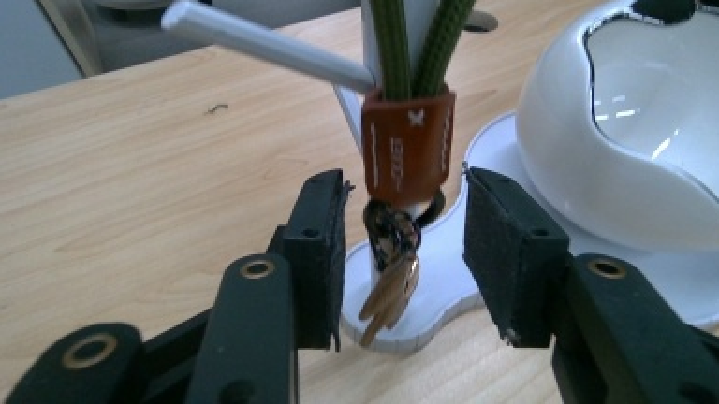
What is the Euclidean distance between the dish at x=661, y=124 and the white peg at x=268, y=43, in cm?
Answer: 24.9cm
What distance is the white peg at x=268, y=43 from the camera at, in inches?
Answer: 3.7in
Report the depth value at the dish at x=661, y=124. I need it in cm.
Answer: 24.1cm
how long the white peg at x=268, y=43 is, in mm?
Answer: 52mm
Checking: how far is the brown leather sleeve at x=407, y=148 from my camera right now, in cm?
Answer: 11.0cm
